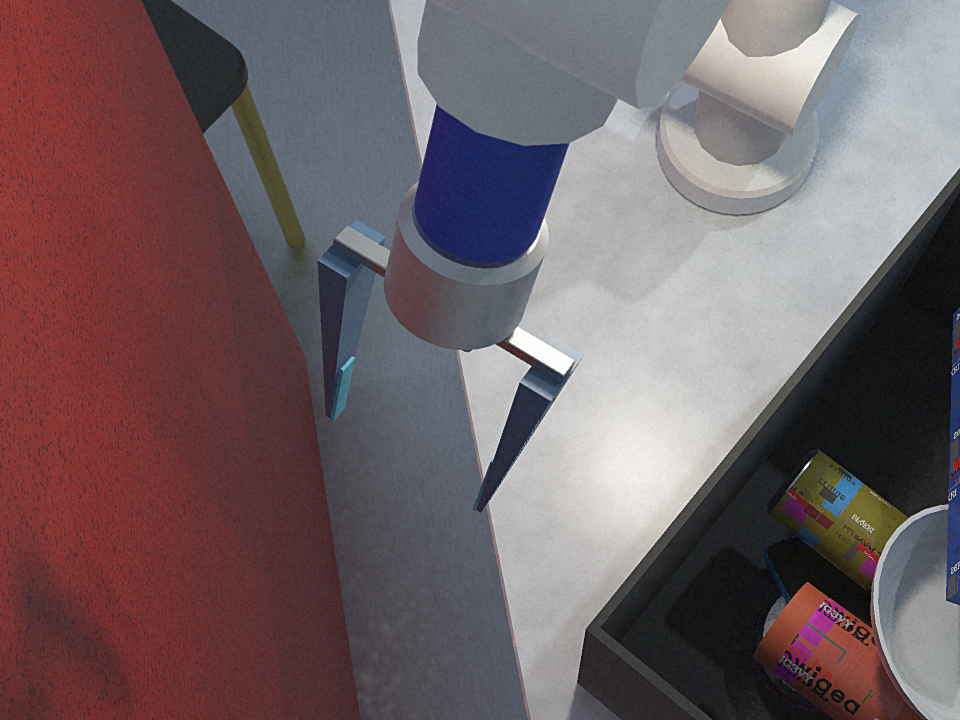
The difference in camera distance, the spot at pixel (330,459) minus the spot at pixel (698,605), is 95.3 cm.
The spot at pixel (838,370) has a depth from the camera of 101.8 cm.
Comparing the spot at pixel (942,449) with the spot at pixel (322,88), the object at greater depth is the spot at pixel (322,88).
The image puts the spot at pixel (791,620) at a depth of 82.6 cm.
The distance from the camera to the spot at pixel (903,412) is 100.5 cm.
The distance separating the spot at pixel (791,620) and the spot at pixel (322,88) is roughly 148.0 cm.
